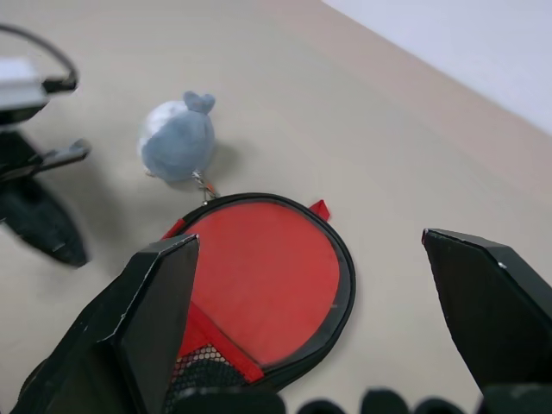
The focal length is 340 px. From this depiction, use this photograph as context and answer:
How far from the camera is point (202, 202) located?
336mm

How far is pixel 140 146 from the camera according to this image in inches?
11.91

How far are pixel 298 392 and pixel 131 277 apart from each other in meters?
0.226

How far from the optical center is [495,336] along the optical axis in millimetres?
70

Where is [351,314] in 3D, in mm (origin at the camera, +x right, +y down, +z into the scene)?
(69, 92, 292)

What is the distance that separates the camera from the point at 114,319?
6.1 centimetres

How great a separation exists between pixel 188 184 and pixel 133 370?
300 mm

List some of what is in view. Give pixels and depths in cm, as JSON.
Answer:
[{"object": "case", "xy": [260, 268], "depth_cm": 29.4}, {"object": "small grey-blue plush charm", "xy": [177, 139], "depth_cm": 30.2}]

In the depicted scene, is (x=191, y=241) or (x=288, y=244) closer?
(x=191, y=241)

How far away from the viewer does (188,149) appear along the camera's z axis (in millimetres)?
311

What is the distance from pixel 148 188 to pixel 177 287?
0.276 meters

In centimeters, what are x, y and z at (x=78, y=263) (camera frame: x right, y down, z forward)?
(-13.3, 3.9, 23.4)

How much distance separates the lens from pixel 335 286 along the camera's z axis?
29.4 centimetres

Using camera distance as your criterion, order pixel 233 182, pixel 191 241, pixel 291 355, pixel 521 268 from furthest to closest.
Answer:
pixel 233 182 → pixel 291 355 → pixel 191 241 → pixel 521 268

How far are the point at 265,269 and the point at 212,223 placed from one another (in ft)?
0.212

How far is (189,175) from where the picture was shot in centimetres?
33.0

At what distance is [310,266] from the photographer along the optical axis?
30.2 centimetres

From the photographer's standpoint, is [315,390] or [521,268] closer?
[521,268]
